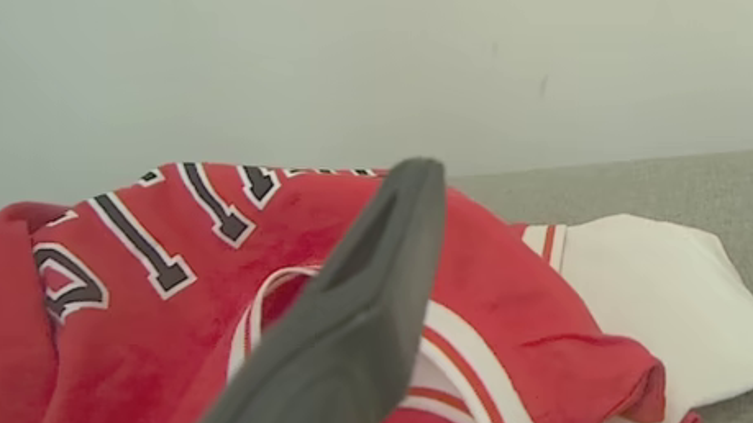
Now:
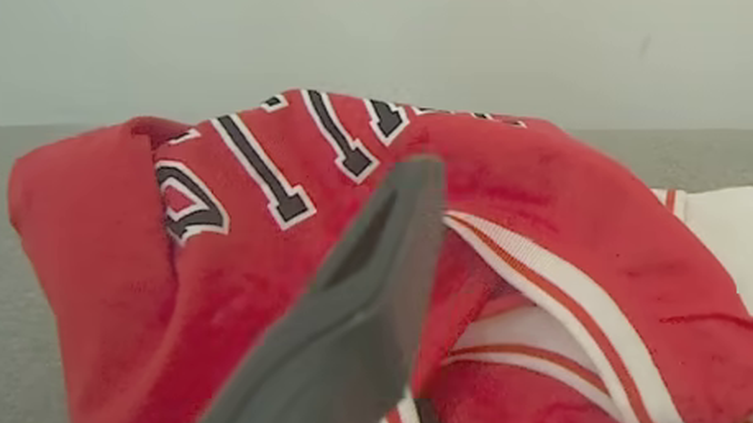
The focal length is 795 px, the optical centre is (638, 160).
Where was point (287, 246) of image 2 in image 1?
[169, 315]
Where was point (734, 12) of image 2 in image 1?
[622, 50]
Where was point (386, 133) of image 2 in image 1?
[259, 197]
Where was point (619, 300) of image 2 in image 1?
[481, 332]
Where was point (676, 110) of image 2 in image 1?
[578, 148]
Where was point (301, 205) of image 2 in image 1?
[181, 274]
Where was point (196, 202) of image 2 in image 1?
[74, 280]
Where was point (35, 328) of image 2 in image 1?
out of view
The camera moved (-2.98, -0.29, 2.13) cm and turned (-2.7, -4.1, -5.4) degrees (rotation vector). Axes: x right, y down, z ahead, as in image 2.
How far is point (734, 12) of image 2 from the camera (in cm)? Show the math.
In image 1: (622, 50)
Lens distortion: small
Corrected for the turn = (622, 50) rotated by (2.7, 4.1, 5.4) degrees = (691, 13)
Disparity in x = 691 - 734 = -43 px
Pixels from centre = 691 - 638 = 53 px
Depth = (focal length * move right - pixels from centre * move ahead) / disparity = (795 * (-2.98) - 53 * 2.13) / (-43) = (-2369.1 - 112.89) / (-43) = -2481.99 / (-43) = 57.7 cm
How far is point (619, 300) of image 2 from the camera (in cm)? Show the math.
In image 1: (481, 332)
Lens distortion: small
Corrected for the turn = (481, 332) rotated by (2.7, 4.1, 5.4) degrees = (527, 279)
Disparity in x = 527 - 619 = -92 px
Pixels from centre = 527 - 638 = -111 px
Depth = (focal length * move right - pixels from centre * move ahead) / disparity = (795 * (-2.98) - (-111) * 2.13) / (-92) = (-2369.1 - (-236.43)) / (-92) = -2132.67 / (-92) = 23.2 cm
